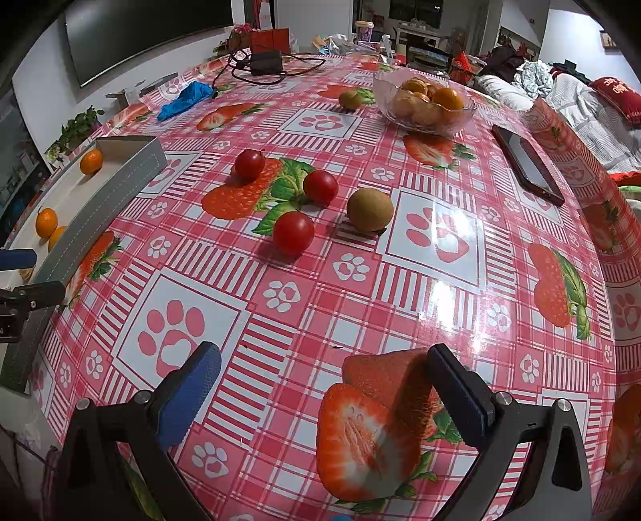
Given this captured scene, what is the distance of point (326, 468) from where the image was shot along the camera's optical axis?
0.08 meters

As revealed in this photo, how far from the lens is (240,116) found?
0.24 m

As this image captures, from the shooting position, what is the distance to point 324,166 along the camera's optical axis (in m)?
0.18

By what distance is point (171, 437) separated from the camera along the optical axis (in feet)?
0.18

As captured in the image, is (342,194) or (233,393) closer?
(233,393)

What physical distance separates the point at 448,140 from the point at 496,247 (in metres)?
0.15

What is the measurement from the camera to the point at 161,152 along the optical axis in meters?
0.18

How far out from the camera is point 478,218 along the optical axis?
0.521ft

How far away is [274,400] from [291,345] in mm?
28

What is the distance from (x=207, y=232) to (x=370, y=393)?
0.444 feet

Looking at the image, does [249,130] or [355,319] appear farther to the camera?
[249,130]

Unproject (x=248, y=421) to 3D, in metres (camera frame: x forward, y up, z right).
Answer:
(0.093, -0.066, -0.033)

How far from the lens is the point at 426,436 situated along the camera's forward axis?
3.50 inches

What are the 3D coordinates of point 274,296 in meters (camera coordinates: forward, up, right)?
(0.126, -0.012, -0.025)

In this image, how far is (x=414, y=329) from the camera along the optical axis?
0.382 ft

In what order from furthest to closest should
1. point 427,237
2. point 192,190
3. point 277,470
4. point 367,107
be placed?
1. point 367,107
2. point 192,190
3. point 427,237
4. point 277,470

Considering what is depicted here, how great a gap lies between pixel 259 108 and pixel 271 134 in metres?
0.08

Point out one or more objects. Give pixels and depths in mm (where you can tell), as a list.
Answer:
- green-brown fruit (349, 99): 230 mm
- brown kiwi-like fruit (369, 209): 131 mm
- dark phone (527, 163)
- blue cloth (184, 100): 282 mm
